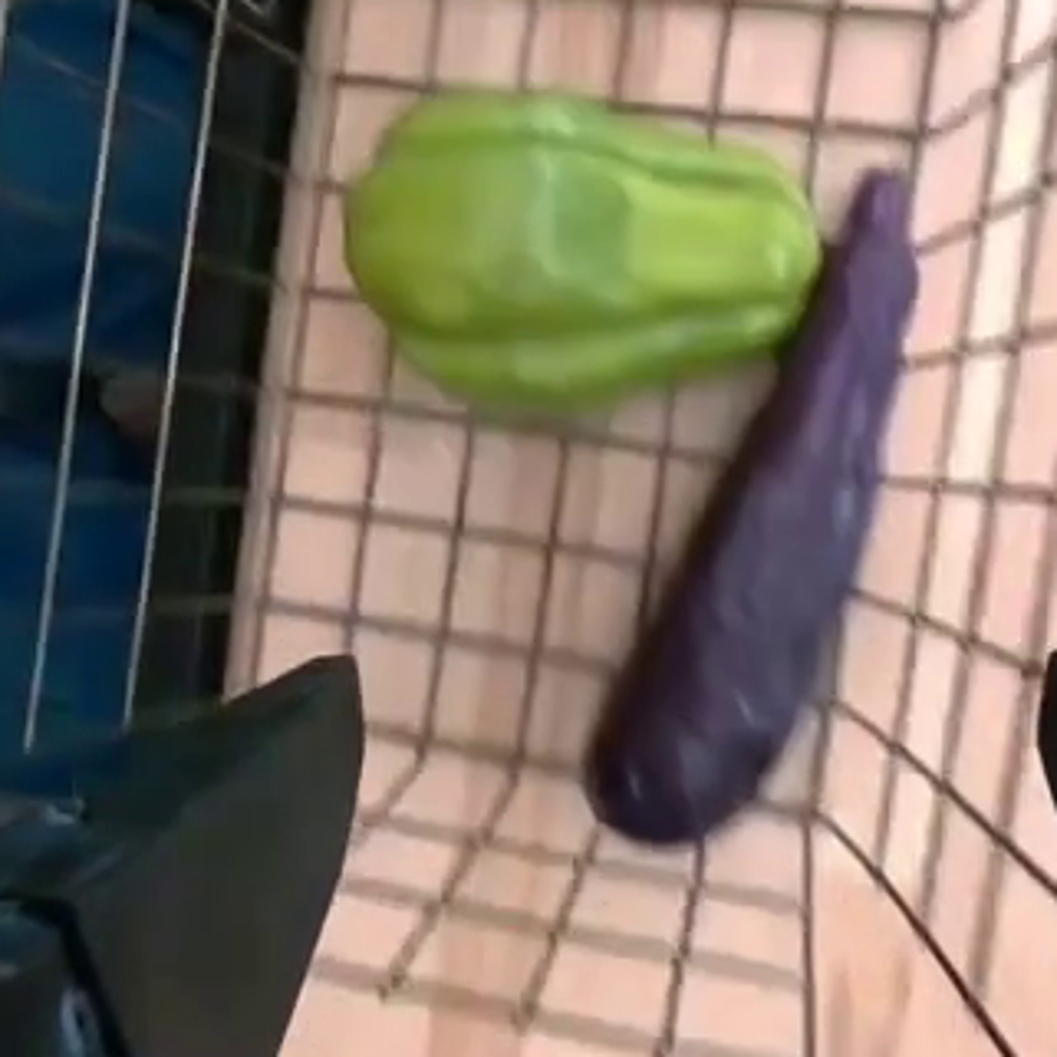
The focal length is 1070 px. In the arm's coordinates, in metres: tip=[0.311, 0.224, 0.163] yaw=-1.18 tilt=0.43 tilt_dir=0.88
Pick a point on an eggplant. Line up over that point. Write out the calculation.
Eggplant: at (719, 673)
Going straight down, the gripper lands at: (765, 620)
Offset right in the image ~ -0.009 m
Offset up in the image ~ -0.011 m
Image right, in the arm's axes = (cos(yaw), sin(yaw)) = (cos(-1.18), sin(-1.18)) = (0.381, -0.925)
Image up, in the arm's axes = (-sin(yaw), cos(yaw)) = (0.925, 0.381)
Move = offset right * image right + offset up * image up = -0.009 * (0.381, -0.925) + (-0.011) * (0.925, 0.381) = (-0.014, 0.004) m
New position = tip + move = (0.311, 0.224) + (-0.014, 0.004) = (0.297, 0.228) m
Distance to move = sqrt((-0.014)**2 + 0.004**2) = 0.015 m
Lined up before moving (within 0.02 m)? 0.015 < 0.02, so yes
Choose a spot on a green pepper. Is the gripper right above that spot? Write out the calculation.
Green pepper: at (581, 248)
Going straight down, the gripper lands at: (765, 620)
Offset right in the image ~ -0.036 m
Offset up in the image ~ 0.078 m
Image right, in the arm's axes = (cos(yaw), sin(yaw)) = (cos(-1.18), sin(-1.18)) = (0.381, -0.925)
Image up, in the arm's axes = (-sin(yaw), cos(yaw)) = (0.925, 0.381)
Move = offset right * image right + offset up * image up = -0.036 * (0.381, -0.925) + 0.078 * (0.925, 0.381) = (0.058, 0.063) m
New position = tip + move = (0.311, 0.224) + (0.058, 0.063) = (0.369, 0.287) m
Distance to move = sqrt(0.058**2 + 0.063**2) = 0.086 m
Lined up (within 0.02 m)? 0.086 >= 0.02, so no
